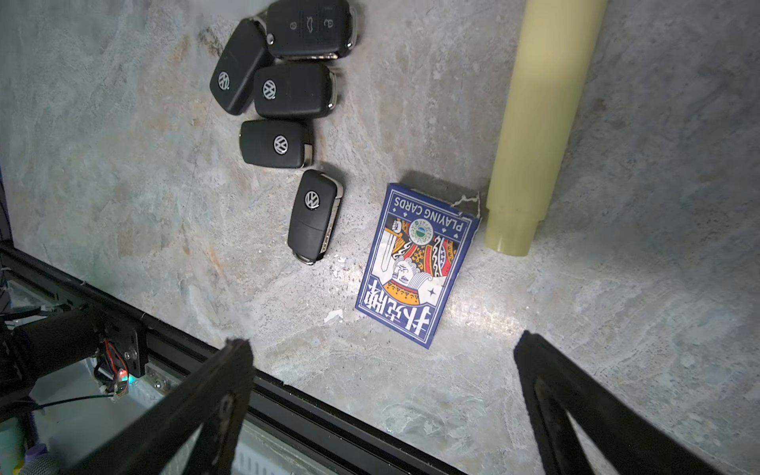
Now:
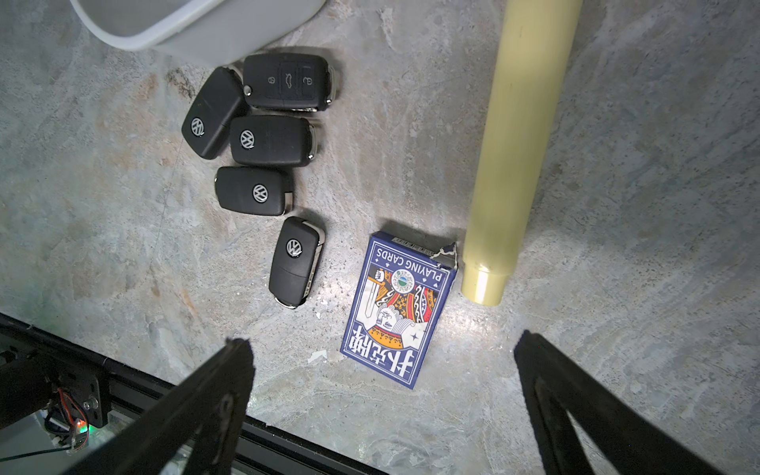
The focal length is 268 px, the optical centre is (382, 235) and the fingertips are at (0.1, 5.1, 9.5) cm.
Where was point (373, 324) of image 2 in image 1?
[389, 279]
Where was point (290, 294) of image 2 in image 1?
[308, 248]
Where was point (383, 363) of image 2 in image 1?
[399, 320]
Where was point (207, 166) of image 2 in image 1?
[233, 124]
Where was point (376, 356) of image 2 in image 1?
[391, 312]
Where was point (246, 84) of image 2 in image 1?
[269, 32]
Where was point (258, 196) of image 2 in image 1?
[279, 148]
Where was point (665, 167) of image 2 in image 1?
[738, 95]
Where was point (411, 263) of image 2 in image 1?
[430, 212]
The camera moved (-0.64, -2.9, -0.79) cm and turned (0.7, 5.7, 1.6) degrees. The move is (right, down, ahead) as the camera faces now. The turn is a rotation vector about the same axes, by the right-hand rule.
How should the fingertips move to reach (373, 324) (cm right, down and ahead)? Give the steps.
Same point in image 1: (389, 279)
Lens distortion: small
Corrected for the turn = (389, 279) rotated by (-0.7, -5.7, -1.6) degrees = (364, 283)
Parallax in y = 283 - 324 = -41 px
Pixels from centre = 283 - 235 = 48 px
Depth = (focal length * move down - pixels from centre * move ahead) / parallax = (268 * (-2.9) - 48 * (-0.79)) / (-41) = (-777.2 - (-37.92)) / (-41) = -739.28 / (-41) = 18.0 cm
Right of the camera ≈ -0.6 cm
Down from the camera ≈ 5.6 cm
Offset = (right, down, depth) - fingertips = (-0.6, 5.6, 18.0) - (0.1, 5.1, 9.5) = (-0.7, 0.5, 8.5) cm
Between the fingers? no
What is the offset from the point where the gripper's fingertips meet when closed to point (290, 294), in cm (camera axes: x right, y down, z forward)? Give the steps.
Same point in image 1: (308, 248)
Lens distortion: small, but non-square pixels can throw off triangulation
Estimated depth ≈ 20.7 cm
Right of the camera ≈ -7.1 cm
Down from the camera ≈ 4.2 cm
Offset = (right, down, depth) - fingertips = (-7.1, 4.2, 20.7) - (0.1, 5.1, 9.5) = (-7.2, -0.9, 11.2) cm
Between the fingers? no
